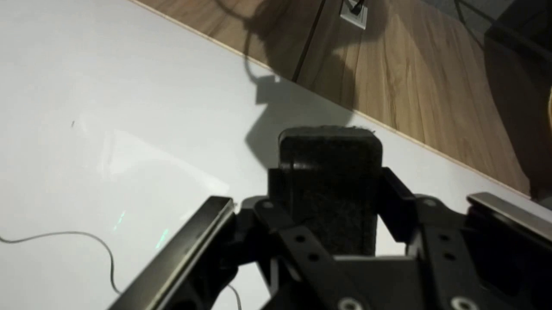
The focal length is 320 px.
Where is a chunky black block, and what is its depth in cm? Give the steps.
Location: (334, 189)
Endpoints: (268, 185), (376, 193)
Size in the image = sqrt((376 - 268)^2 + (193 - 185)^2) = 108 px
Real size ≈ 5.4 cm
Depth = focal length * real size / size in the image = 320 * 5.4 / 108 = 16.0 cm
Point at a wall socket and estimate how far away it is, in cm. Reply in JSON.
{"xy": [358, 22], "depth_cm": 90.2}
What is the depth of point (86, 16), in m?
0.520
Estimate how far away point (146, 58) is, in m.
0.520
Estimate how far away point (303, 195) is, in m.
0.156
